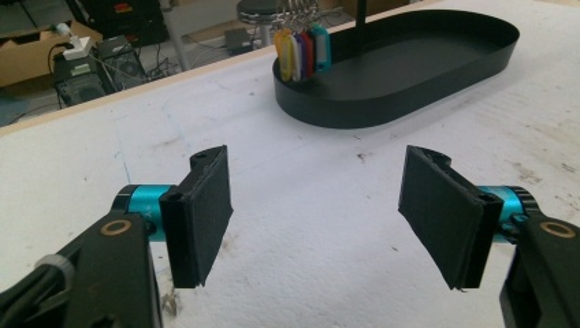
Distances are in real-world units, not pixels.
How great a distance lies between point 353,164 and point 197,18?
5.784ft

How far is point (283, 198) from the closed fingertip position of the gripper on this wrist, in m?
0.105

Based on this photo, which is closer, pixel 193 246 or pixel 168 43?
pixel 193 246

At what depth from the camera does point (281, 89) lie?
286mm

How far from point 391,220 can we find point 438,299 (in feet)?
0.174

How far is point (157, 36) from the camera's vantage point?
2.428m

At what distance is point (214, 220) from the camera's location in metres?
0.085

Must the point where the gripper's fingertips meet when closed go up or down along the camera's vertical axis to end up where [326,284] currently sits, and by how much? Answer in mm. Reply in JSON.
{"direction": "down", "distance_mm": 60}

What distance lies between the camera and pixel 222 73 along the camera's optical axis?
387mm

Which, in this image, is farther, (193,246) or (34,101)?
(34,101)

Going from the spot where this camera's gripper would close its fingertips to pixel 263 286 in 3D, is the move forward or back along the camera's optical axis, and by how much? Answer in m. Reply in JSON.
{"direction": "forward", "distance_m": 0.054}

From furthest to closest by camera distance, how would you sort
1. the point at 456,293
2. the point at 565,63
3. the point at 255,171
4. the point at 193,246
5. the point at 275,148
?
the point at 565,63 → the point at 275,148 → the point at 255,171 → the point at 456,293 → the point at 193,246

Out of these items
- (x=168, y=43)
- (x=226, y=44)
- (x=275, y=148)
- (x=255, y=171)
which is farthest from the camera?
(x=168, y=43)

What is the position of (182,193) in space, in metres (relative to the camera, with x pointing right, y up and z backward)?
(-0.026, -0.007, -0.072)

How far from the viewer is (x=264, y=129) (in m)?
0.284

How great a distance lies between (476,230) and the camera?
0.070 meters

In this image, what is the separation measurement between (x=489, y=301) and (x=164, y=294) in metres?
0.174

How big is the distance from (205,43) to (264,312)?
253.7cm

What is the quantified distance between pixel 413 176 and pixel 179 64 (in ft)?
6.821

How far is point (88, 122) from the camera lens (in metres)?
0.330

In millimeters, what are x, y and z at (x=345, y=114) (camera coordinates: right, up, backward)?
(48, 44, -259)

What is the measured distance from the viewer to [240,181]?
234mm

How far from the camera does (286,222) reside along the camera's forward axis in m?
0.200

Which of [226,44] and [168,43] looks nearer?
[226,44]

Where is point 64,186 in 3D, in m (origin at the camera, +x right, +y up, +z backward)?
(-0.191, -0.019, -0.250)

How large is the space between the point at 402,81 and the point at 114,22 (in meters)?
2.677

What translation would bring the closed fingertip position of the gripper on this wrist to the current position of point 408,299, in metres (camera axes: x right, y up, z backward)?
(0.052, -0.064, -0.041)
